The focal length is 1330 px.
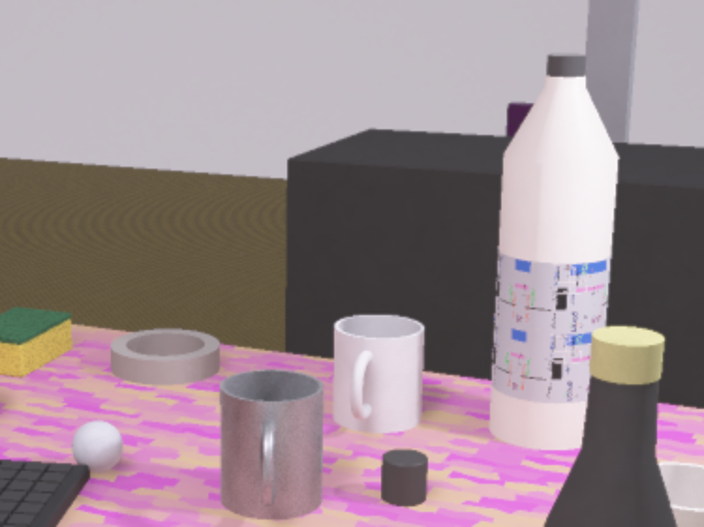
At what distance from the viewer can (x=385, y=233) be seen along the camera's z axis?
249.4 cm

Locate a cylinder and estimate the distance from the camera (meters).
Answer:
[404, 477], 0.966 meters

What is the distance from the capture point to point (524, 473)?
1043 mm

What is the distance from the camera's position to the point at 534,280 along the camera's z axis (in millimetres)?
1066

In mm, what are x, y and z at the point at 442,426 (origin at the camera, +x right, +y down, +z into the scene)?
(76, 139, 1140)

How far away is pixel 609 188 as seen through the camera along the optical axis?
41.78 inches

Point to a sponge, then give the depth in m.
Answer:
[23, 338], 1.229 m

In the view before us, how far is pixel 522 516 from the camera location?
96.3 centimetres

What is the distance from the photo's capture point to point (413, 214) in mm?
2467

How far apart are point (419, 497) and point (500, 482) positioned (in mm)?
80

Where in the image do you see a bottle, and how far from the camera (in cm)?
(552, 263), 105.9 cm

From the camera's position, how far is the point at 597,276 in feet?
3.52

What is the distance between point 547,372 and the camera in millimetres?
1079

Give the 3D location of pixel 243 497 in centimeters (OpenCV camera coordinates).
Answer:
(-7.7, 16.7, 94.3)
